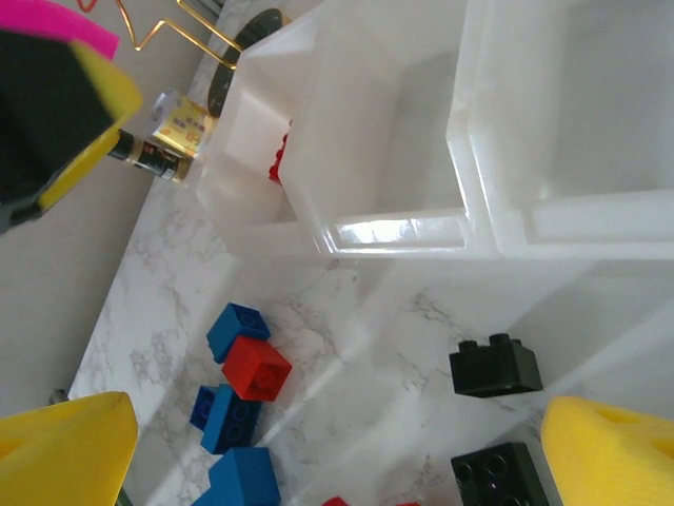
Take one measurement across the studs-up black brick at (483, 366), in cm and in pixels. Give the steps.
Physical size: about 4.1 cm
Edge pixels: (452, 371), (535, 360)
Size in pixels = sqrt((535 - 452)^2 + (371 - 360)^2) = 84 px
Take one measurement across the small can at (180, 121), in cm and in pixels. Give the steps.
Physical size: about 6.7 cm
Edge pixels: (166, 145), (192, 102)
Size in pixels = sqrt((192 - 166)^2 + (145 - 102)^2) = 50 px
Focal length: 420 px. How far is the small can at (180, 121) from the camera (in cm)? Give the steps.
Distance from the camera = focal length * physical size / size in pixels = 420 * 6.7 / 50 = 56.3 cm
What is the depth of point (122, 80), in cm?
19.0
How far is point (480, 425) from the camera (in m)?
0.212
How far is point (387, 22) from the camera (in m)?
0.290
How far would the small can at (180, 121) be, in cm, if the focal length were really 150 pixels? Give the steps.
Distance from the camera = focal length * physical size / size in pixels = 150 * 6.7 / 50 = 20.1 cm
